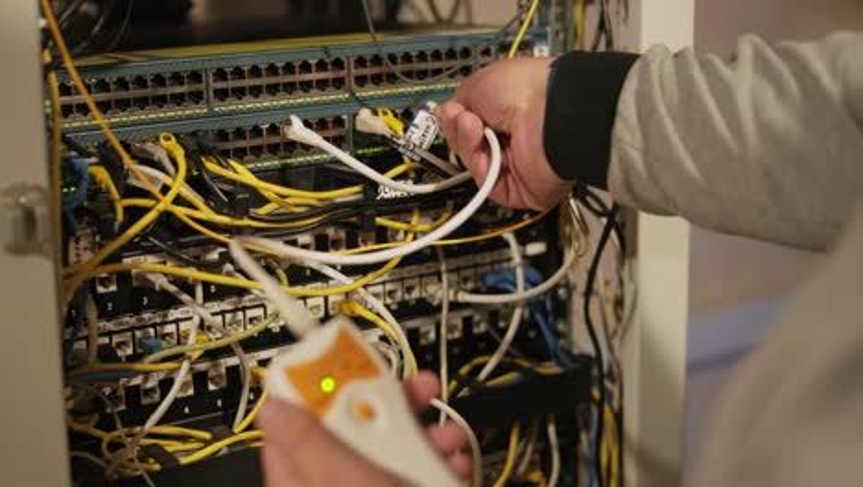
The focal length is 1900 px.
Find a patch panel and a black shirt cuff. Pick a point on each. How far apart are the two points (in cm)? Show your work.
Patch panel: pixel (273, 76), depth ≈ 154.1 cm
Black shirt cuff: pixel (583, 113), depth ≈ 145.0 cm
Difference in the image plane ≈ 24.7 cm
Depth difference = 154.1 - 145.0 = 9.1 cm
Total distance = sqrt(difference in the image plane^2 + depth difference^2) = sqrt(24.7^2 + 9.1^2) = 26.3 cm
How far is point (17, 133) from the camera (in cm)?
127.1
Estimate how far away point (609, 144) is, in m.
1.447
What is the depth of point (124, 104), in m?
1.488
